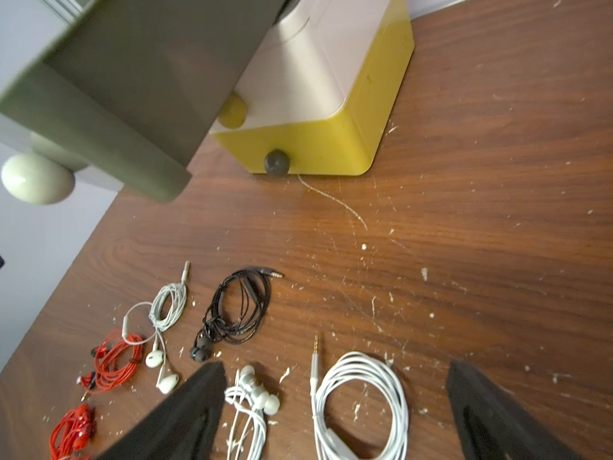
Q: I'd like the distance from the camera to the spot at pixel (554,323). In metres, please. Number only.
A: 0.141
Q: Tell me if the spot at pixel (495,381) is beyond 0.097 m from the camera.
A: Yes
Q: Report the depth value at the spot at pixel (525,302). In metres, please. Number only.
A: 0.153
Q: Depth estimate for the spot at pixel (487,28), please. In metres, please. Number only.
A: 0.270
